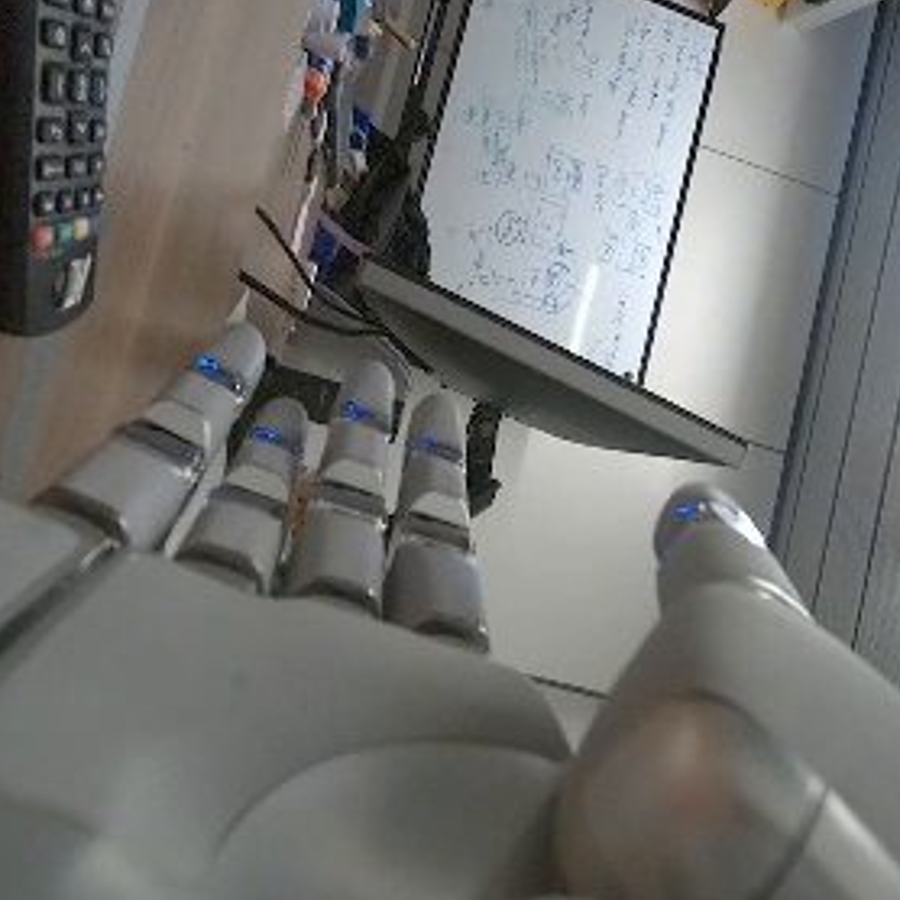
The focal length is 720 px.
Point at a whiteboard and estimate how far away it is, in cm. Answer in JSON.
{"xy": [577, 85], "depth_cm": 211.1}
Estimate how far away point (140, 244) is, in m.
0.319
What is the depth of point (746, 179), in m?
2.387
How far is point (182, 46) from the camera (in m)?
0.310
